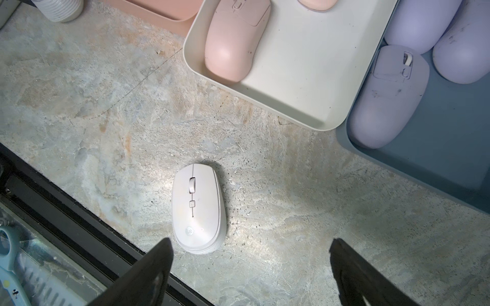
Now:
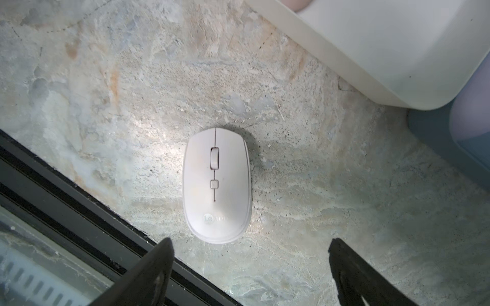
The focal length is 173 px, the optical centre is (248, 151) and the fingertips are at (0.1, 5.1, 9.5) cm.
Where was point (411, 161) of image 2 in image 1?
[349, 169]
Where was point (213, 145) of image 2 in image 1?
[191, 175]
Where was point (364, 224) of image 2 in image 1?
[324, 228]
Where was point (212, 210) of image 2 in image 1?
[191, 224]
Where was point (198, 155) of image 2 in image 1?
[181, 185]
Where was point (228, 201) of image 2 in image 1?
[203, 216]
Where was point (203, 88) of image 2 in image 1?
[185, 138]
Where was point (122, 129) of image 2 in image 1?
[132, 174]
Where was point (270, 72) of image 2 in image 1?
[229, 120]
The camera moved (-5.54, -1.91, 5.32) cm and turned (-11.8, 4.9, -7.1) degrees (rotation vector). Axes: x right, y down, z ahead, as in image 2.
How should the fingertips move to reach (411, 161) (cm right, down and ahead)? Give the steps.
Same point in image 1: (349, 169)
Lens distortion: small
With the camera's turn undone = (349, 169) rotated by (11.8, -4.9, 7.1) degrees = (329, 144)
Disparity in x = 329 - 411 = -82 px
Pixels from centre = 329 - 248 = 81 px
Depth = (focal length × move right - pixels from centre × move ahead) / disparity = (173 × (-5.54) - 81 × 5.32) / (-82) = (-958.42 - 430.92) / (-82) = -1389.34 / (-82) = 16.9 cm
Right of the camera ≈ 16.1 cm
Down from the camera ≈ 0.9 cm
Offset = (right, down, depth) - fingertips = (16.1, 0.9, 16.9) - (0.1, 5.1, 9.5) = (16.0, -4.2, 7.4) cm
Would the fingertips close on that exact spot? no
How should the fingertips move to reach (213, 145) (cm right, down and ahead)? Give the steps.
Same point in image 1: (191, 175)
Lens distortion: small
With the camera's turn undone = (191, 175) rotated by (11.8, -4.9, 7.1) degrees = (174, 131)
Disparity in x = 174 - 213 = -39 px
Pixels from centre = 174 - 248 = -74 px
Depth = (focal length × move right - pixels from centre × move ahead) / disparity = (173 × (-5.54) - (-74) × 5.32) / (-39) = (-958.42 - (-393.68)) / (-39) = -564.74 / (-39) = 14.5 cm
Right of the camera = (x - centre x) × depth / focal length = (213 - 248) × 14.5 / 173 = -2.9 cm
Down from the camera = (y - centre y) × depth / focal length = (145 - 151) × 14.5 / 173 = -0.5 cm
Offset = (right, down, depth) - fingertips = (-2.9, -0.5, 14.5) - (0.1, 5.1, 9.5) = (-3.0, -5.6, 5.0) cm
Would the fingertips close on that exact spot? no
